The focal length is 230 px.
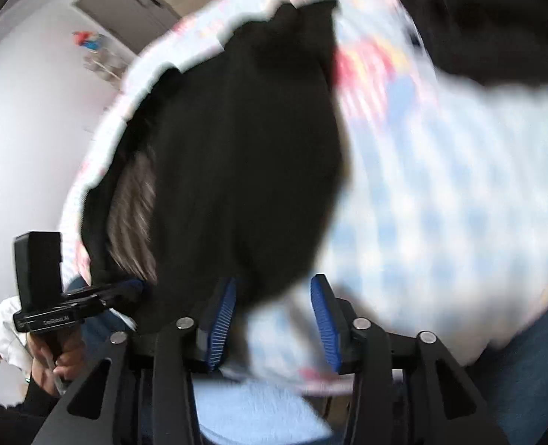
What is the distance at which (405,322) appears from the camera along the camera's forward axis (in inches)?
4.91

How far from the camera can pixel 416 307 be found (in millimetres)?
123

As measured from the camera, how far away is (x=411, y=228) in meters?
0.136

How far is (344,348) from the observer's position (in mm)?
63

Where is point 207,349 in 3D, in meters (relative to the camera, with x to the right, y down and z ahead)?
(-0.021, 0.041, 0.063)

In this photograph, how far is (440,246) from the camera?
0.123 metres

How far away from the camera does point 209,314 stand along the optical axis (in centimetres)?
8.1

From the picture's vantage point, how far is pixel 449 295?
0.369 ft

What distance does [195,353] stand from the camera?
6.1 centimetres

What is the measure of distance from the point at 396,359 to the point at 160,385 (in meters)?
0.068

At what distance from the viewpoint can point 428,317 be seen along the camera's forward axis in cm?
11.7

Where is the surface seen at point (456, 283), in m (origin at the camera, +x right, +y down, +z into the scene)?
(0.119, 0.039, 0.112)

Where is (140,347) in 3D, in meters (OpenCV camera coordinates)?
(-0.043, 0.041, 0.058)
